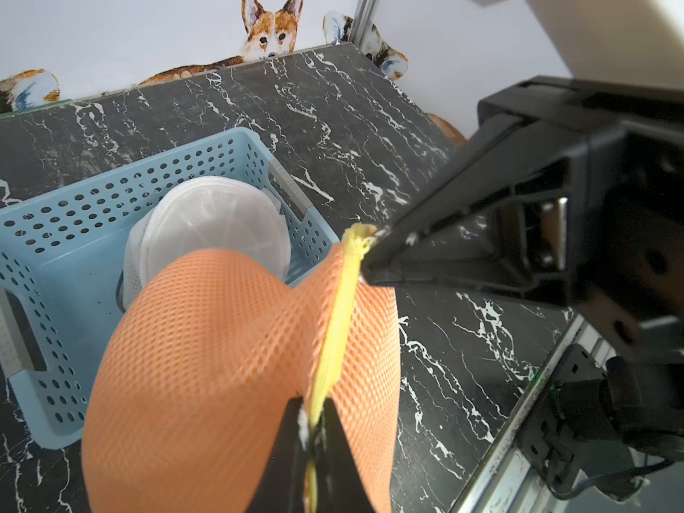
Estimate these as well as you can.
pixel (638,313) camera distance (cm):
11
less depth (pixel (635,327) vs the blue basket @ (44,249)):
pixel (635,327)
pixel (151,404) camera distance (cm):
11
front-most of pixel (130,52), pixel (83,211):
pixel (83,211)
